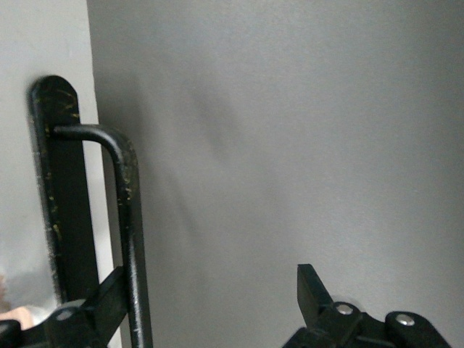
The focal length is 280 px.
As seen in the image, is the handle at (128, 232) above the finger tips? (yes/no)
Yes.

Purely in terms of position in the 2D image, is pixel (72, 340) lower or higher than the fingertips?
Lower.

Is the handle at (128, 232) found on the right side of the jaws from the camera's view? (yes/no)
No.

